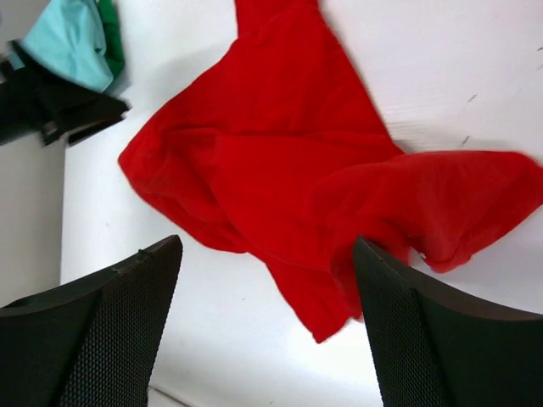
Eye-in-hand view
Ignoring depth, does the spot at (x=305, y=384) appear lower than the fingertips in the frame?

yes

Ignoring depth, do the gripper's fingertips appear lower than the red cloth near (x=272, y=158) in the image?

yes

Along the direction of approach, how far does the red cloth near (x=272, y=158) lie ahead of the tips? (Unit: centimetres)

18.7 cm

